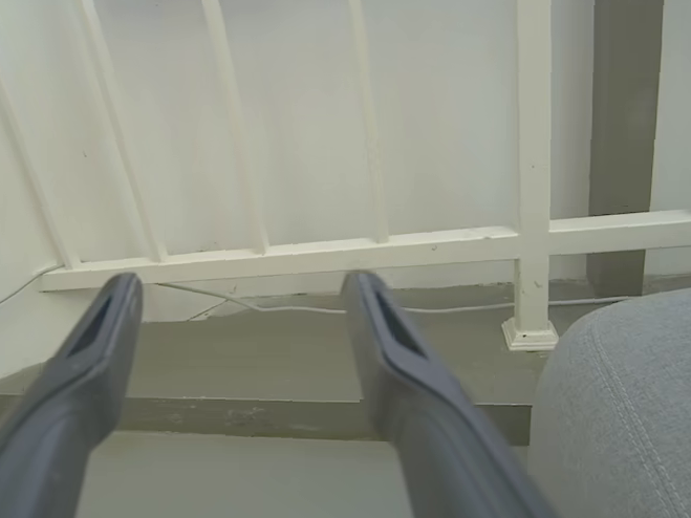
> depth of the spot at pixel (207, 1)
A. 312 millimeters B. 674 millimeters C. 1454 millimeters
B
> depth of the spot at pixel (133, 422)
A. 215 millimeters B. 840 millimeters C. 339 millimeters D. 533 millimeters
B
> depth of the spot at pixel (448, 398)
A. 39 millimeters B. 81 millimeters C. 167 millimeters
B
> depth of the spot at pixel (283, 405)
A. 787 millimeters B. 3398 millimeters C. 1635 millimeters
A
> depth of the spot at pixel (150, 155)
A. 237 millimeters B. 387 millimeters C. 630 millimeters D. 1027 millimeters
D
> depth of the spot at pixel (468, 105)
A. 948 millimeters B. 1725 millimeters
A
